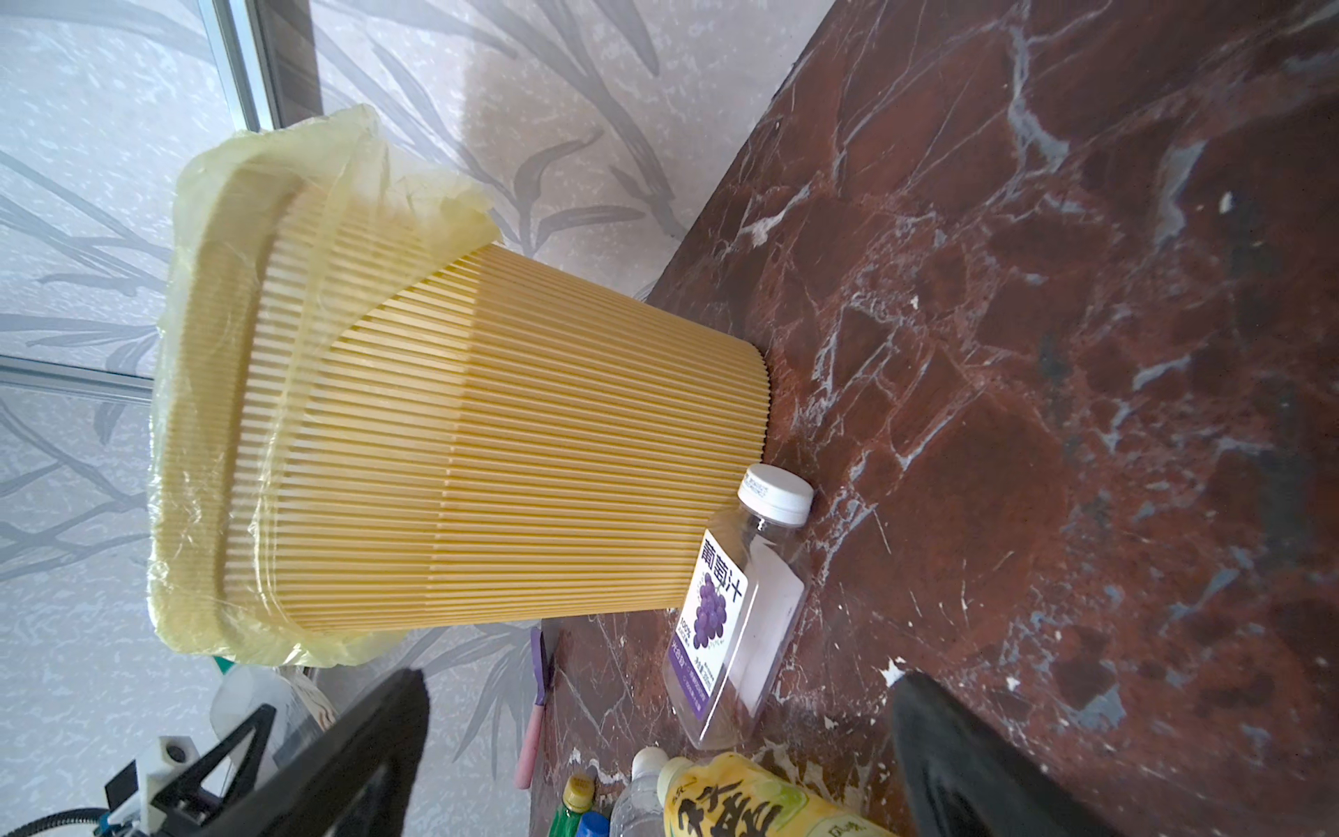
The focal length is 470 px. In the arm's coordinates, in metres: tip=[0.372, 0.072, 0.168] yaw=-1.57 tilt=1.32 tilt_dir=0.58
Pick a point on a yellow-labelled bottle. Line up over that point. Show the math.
Yellow-labelled bottle: pixel (722, 797)
Where the gripper would land: (1082, 683)
Error right in the picture ≈ -0.146 m
Error up in the picture ≈ -0.046 m
Picture right, in the arm's axes = (cos(yaw), sin(yaw)) = (cos(-1.57), sin(-1.57)) = (0.001, -1.000)
Picture up, in the arm's axes = (-sin(yaw), cos(yaw)) = (1.000, 0.001)
Move = error right × picture right + error up × picture up = -0.146 × (0.001, -1.000) + (-0.046) × (1.000, 0.001) = (-0.046, 0.146) m
Goal = tip + move = (0.372, 0.072) + (-0.046, 0.146) = (0.326, 0.218) m
Distance to move = √((-0.046)² + 0.146²) = 0.153 m
Lined up to begin with (within 0.02 m)? 0.153 ≥ 0.02, so no
